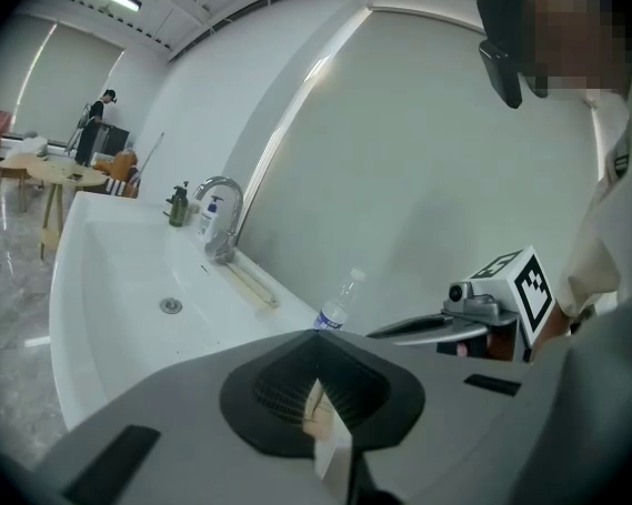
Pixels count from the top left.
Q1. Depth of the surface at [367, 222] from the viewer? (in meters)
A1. 0.591

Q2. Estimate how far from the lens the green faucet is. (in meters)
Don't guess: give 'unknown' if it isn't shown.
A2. unknown

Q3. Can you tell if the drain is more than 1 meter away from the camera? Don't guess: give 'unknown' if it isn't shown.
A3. no

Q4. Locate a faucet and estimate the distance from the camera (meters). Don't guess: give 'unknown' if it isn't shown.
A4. [220, 248], 0.447 meters

